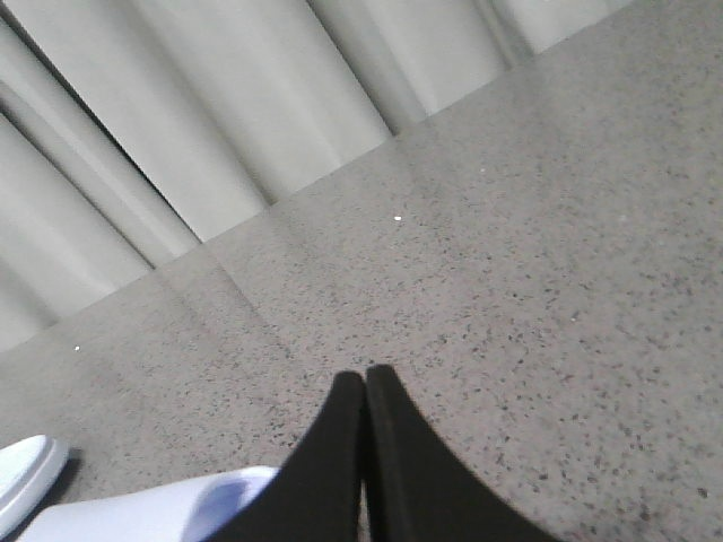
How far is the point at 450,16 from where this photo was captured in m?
0.550

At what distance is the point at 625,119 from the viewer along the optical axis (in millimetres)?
363

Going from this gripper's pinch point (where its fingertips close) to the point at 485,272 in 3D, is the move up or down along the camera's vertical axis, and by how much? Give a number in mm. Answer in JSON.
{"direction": "up", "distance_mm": 24}

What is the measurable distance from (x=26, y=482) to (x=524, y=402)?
29.4cm

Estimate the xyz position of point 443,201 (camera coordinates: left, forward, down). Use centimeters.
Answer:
(-5.7, 40.8, -4.3)

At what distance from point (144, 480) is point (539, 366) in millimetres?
236

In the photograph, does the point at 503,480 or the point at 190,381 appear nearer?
the point at 503,480

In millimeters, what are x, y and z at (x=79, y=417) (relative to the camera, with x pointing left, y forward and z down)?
(229, 446, 126)

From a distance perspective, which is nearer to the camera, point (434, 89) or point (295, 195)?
point (434, 89)

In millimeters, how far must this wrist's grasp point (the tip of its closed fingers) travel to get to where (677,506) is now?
108

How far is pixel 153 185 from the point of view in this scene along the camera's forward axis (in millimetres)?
660

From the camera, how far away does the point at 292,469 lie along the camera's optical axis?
7.7 cm

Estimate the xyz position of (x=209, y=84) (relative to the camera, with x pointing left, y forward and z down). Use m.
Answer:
(0.167, 0.596, -0.188)

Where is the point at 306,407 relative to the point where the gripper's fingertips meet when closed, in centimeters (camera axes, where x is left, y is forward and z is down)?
(3.2, 17.9, 4.7)

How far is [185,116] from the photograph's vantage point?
0.608 m

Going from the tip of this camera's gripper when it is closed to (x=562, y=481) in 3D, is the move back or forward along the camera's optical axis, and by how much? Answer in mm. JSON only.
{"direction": "forward", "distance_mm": 69}

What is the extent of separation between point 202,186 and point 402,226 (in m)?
0.323

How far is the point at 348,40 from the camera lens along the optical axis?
57.3 cm

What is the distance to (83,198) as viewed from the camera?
0.671 metres

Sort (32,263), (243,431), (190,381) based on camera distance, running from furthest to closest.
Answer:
(32,263) > (190,381) > (243,431)

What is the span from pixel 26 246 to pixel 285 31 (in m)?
0.427

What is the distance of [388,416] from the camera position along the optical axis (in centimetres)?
9.1

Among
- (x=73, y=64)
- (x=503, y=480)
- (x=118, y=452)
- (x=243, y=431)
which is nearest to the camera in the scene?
(x=503, y=480)

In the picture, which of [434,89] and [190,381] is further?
[434,89]

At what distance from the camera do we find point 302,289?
41.7 centimetres

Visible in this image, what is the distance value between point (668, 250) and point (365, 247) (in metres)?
0.216

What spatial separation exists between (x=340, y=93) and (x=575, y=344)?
0.433 meters
